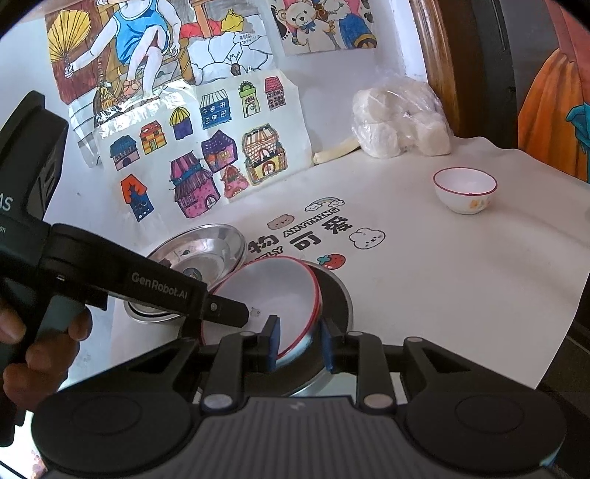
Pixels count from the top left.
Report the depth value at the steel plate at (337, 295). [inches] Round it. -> 7 inches
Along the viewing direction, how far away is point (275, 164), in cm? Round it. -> 50 centimeters
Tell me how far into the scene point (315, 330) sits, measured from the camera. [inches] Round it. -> 5 inches
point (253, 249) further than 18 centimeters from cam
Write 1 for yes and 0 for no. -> 1
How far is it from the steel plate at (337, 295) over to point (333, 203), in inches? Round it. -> 10 inches
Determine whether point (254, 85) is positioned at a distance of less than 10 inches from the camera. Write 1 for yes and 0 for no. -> 0
